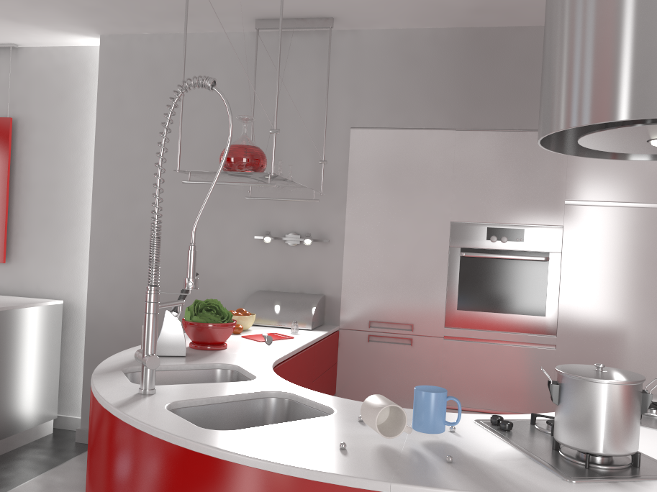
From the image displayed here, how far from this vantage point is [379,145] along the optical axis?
3.67 m

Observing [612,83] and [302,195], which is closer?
[612,83]

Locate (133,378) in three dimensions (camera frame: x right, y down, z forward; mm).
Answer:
(-680, 463, 2215)

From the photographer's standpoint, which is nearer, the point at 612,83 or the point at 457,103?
the point at 612,83

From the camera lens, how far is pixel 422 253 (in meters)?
3.61

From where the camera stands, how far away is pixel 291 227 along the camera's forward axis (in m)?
3.78

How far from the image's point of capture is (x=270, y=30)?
381cm

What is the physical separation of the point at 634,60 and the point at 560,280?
2.20 m

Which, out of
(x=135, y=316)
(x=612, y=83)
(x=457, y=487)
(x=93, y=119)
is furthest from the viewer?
(x=93, y=119)

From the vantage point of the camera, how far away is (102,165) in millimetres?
4052

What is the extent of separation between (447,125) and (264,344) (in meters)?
1.64

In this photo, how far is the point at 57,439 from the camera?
161 inches

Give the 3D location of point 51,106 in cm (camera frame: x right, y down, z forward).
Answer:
(-189, -96, 438)

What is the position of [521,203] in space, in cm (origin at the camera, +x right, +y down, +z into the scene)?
(106, -23, 350)

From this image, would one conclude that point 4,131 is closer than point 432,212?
No

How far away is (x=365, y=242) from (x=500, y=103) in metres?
1.07

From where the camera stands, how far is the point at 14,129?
444cm

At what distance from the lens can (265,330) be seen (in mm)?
3329

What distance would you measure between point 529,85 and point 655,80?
2.21 meters

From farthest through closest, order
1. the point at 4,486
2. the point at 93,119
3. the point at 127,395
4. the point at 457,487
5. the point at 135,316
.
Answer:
1. the point at 93,119
2. the point at 135,316
3. the point at 4,486
4. the point at 127,395
5. the point at 457,487

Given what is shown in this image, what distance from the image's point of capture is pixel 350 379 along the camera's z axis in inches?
145

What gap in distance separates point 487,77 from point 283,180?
1.40 m

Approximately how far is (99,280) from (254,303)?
45.3 inches
